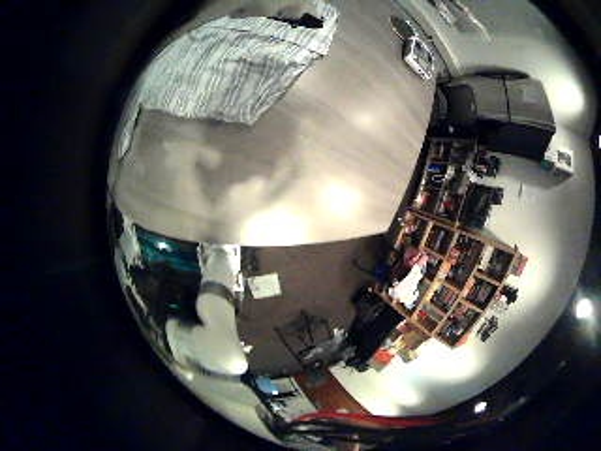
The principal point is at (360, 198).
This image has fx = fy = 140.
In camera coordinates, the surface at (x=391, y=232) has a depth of 2.0 metres.
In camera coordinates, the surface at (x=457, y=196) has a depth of 1.7 metres.
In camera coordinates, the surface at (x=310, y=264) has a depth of 1.3 metres.
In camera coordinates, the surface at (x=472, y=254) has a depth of 1.4 metres.
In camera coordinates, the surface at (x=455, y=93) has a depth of 1.0 metres.
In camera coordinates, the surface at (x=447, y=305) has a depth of 1.4 metres.
